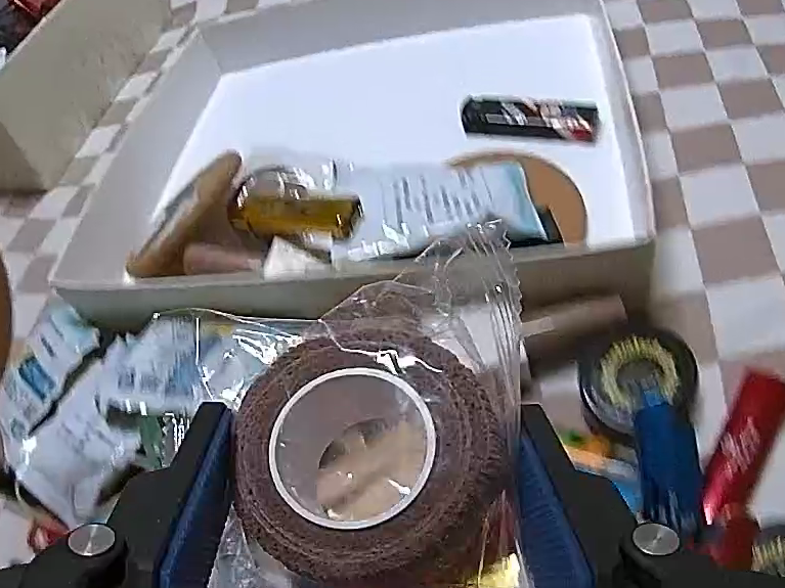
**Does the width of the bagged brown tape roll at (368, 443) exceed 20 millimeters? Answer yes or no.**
yes

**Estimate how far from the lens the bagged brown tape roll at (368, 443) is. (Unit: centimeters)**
10.5 centimeters or so.

